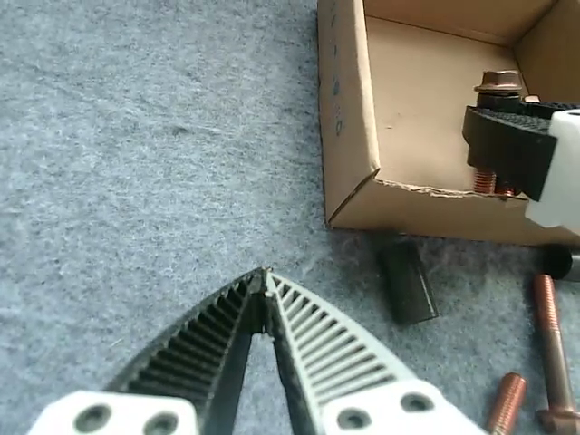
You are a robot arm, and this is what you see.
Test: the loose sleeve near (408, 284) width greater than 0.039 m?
No.

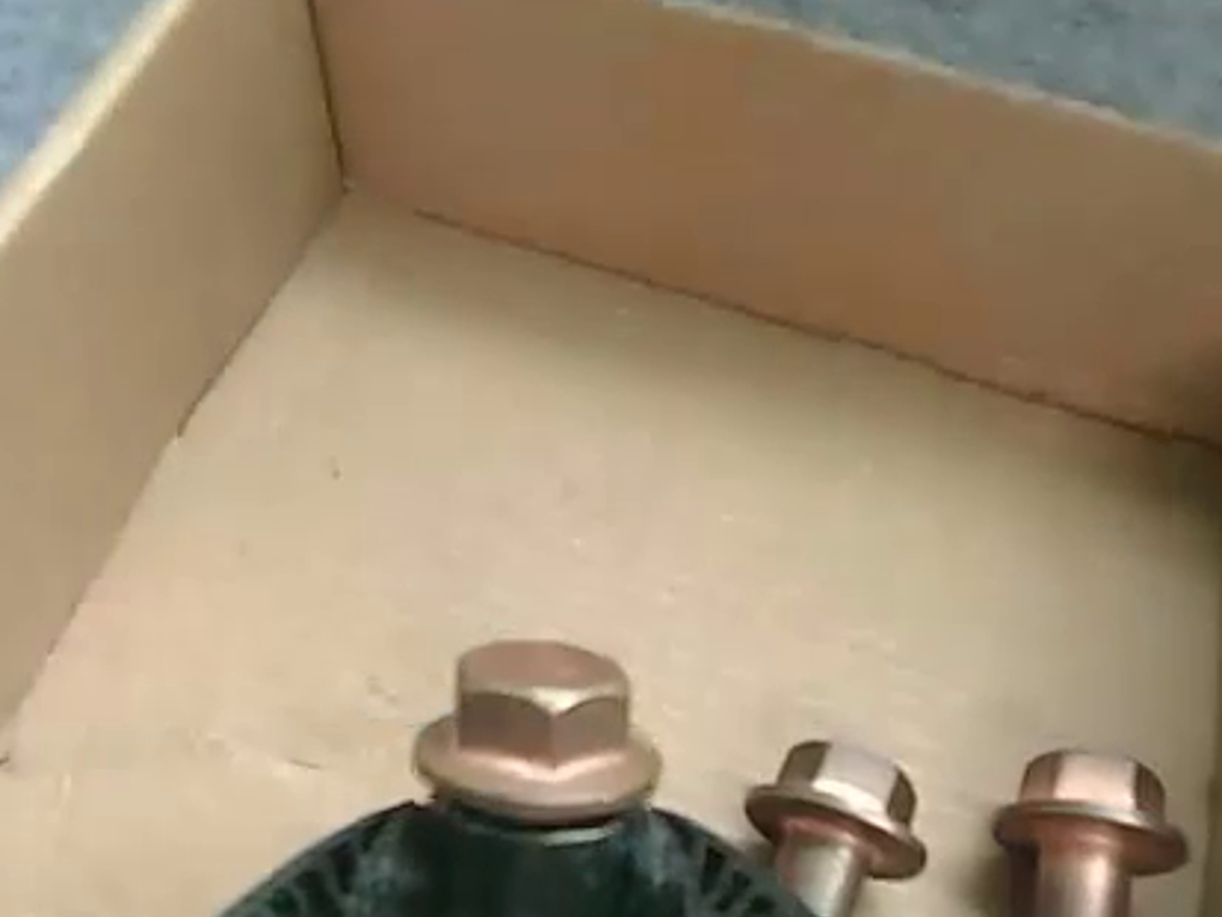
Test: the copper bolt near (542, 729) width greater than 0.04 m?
No.

